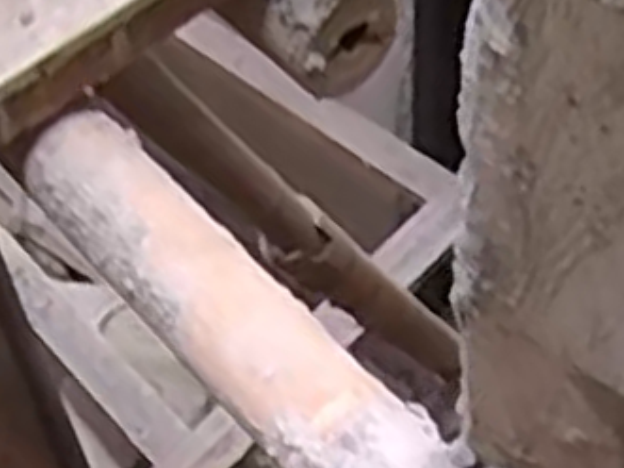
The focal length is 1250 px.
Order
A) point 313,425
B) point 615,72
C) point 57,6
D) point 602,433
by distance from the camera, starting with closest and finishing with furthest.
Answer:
1. point 615,72
2. point 602,433
3. point 313,425
4. point 57,6

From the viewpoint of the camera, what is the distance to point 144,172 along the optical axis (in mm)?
784

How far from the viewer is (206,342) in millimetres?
706

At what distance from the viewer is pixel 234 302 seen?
711mm

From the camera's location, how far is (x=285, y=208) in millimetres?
1774

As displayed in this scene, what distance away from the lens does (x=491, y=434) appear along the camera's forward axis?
615 millimetres

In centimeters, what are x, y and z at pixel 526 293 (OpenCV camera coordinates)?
(8.6, 2.4, 49.7)

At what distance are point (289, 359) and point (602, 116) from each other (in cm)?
31.6

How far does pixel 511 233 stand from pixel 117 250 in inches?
13.11

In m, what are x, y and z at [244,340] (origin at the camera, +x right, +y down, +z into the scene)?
(-0.037, 0.059, 0.692)

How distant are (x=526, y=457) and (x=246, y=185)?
117.3 centimetres

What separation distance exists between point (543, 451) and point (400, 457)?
3.25 inches

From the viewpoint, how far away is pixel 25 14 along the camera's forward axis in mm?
780

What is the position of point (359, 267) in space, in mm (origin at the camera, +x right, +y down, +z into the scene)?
(72, 50, 1895)

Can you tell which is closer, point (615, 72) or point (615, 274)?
point (615, 72)

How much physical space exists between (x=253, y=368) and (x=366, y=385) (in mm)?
62

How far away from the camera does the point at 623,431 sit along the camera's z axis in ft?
1.746

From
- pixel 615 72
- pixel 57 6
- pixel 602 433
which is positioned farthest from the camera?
pixel 57 6

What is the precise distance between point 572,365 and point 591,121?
0.146m

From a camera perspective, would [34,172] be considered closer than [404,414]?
No

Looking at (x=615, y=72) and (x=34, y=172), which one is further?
(x=34, y=172)

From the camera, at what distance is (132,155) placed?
0.794 meters

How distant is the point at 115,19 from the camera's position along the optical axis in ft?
2.548
